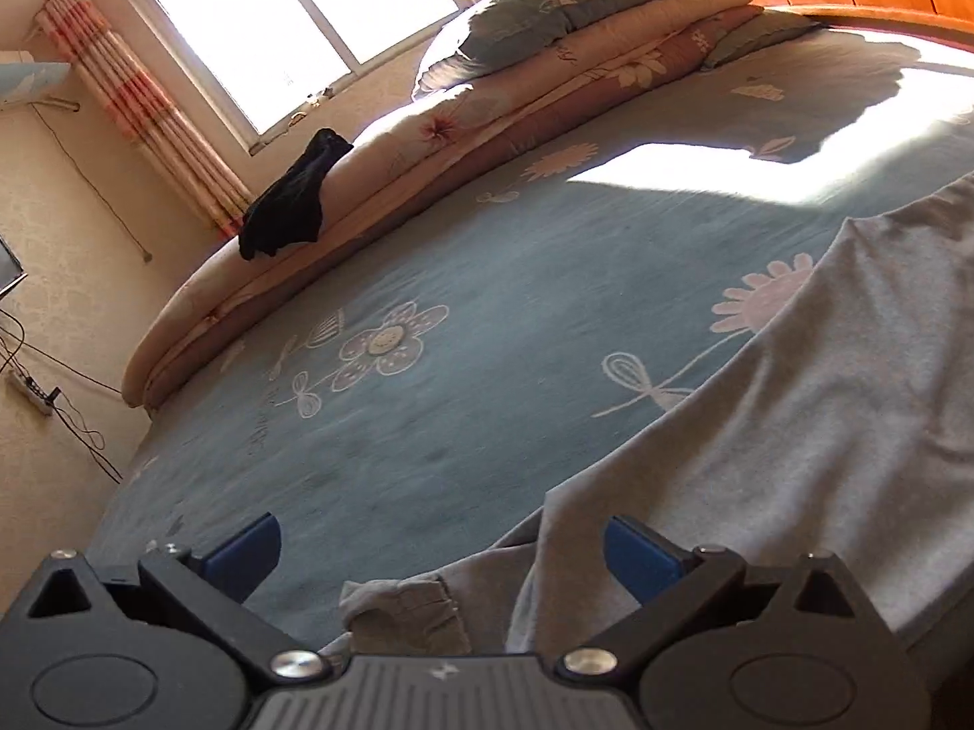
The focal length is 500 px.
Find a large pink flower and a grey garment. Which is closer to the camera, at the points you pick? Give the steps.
Large pink flower: at (390, 348), depth ≈ 62.8 cm
Grey garment: at (841, 432), depth ≈ 22.5 cm
Compare the depths: 22.5 < 62.8
Answer: grey garment
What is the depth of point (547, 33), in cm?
83.3
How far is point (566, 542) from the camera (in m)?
0.284
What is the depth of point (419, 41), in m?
2.091
